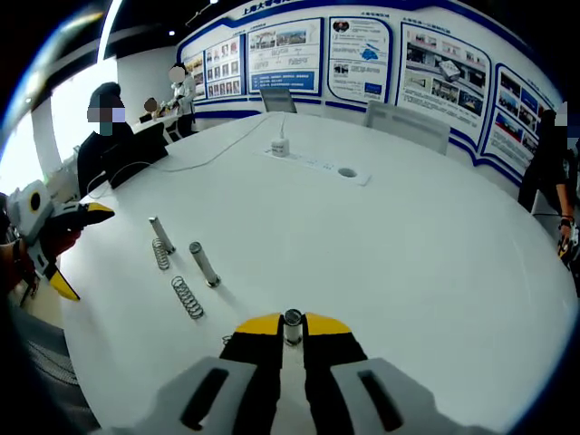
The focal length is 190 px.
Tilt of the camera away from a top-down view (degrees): 50
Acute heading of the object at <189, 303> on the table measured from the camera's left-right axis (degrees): 44
